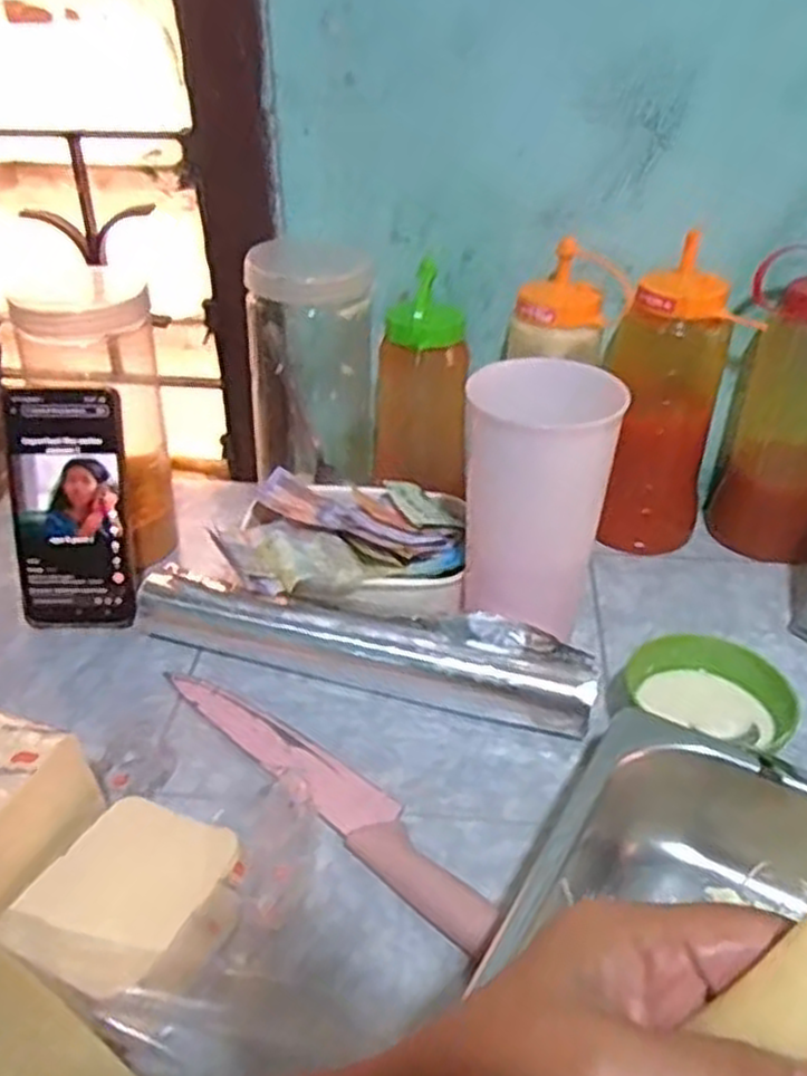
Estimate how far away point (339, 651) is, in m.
0.54
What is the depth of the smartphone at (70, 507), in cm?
58.8
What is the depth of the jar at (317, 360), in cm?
67.5
